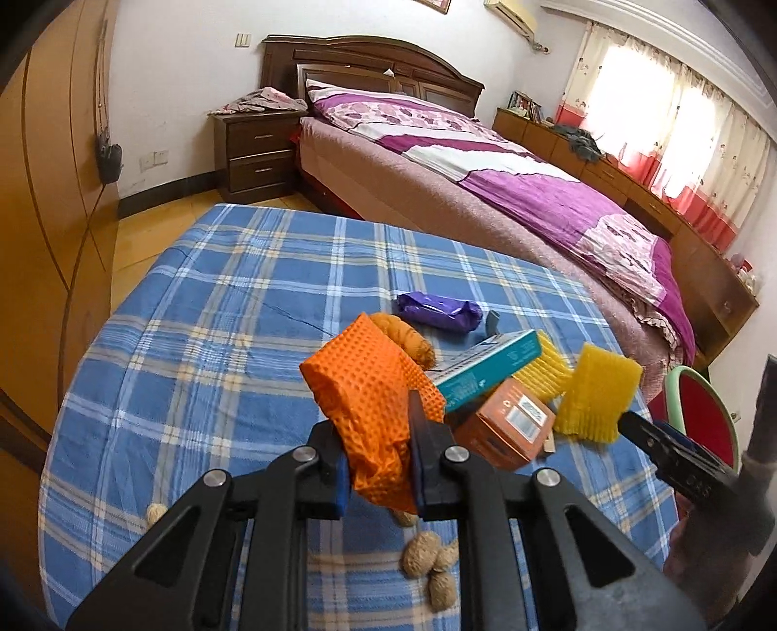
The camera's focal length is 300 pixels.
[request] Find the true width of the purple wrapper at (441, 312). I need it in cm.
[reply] ~2.7 cm.
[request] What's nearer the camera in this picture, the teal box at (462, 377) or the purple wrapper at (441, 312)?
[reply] The teal box.
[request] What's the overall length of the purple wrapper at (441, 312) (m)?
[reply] ~0.073 m.
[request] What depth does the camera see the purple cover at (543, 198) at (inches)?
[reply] ~33.3 in.
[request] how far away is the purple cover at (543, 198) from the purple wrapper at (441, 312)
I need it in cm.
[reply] ~87.5 cm.
